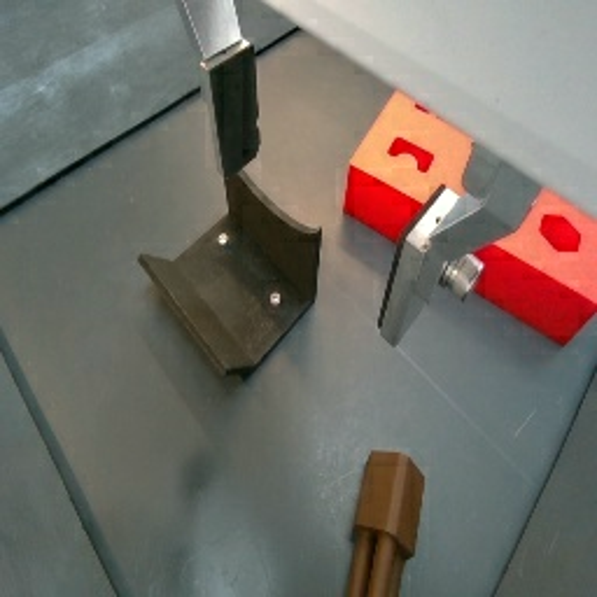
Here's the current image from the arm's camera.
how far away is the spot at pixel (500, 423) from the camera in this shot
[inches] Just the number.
11.6

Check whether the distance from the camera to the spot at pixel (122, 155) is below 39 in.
yes

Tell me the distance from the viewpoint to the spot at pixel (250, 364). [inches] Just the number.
11.9

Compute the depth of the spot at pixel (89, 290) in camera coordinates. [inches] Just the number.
13.6

